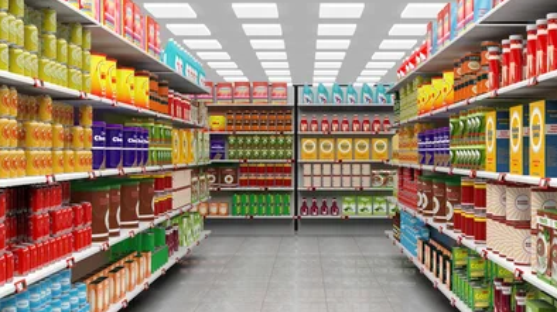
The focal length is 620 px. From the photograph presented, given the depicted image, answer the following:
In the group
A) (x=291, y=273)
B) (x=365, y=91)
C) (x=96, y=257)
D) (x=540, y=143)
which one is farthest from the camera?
(x=365, y=91)

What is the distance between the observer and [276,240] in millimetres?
9668

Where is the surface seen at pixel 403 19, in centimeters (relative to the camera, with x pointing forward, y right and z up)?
(1094, 223, 244)

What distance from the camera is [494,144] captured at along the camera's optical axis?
3694 mm

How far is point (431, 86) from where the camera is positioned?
563 cm

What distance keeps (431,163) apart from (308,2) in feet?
17.0

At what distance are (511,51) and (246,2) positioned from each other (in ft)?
22.9

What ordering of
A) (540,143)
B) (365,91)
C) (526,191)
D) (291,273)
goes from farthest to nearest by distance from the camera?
(365,91) > (291,273) > (526,191) > (540,143)

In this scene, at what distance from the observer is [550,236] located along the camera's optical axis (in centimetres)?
286

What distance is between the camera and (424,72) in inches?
251

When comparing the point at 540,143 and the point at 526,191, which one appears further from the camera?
the point at 526,191

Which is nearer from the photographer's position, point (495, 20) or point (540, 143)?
point (540, 143)

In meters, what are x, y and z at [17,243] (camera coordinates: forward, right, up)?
(3.31, -1.36, -0.46)

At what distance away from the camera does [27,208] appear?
3407mm

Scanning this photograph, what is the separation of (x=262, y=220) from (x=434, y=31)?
5.69 m

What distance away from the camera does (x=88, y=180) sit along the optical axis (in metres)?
4.83

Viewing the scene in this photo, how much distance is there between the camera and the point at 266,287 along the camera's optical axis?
6348 millimetres

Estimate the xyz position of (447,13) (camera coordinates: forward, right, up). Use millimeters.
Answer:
(5182, 1429, 1207)

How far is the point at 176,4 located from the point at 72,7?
663 cm

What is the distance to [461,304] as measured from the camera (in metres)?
4.46

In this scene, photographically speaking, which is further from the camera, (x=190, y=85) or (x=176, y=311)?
(x=190, y=85)

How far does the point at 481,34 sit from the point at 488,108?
0.52m

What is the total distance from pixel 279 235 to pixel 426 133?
496 cm
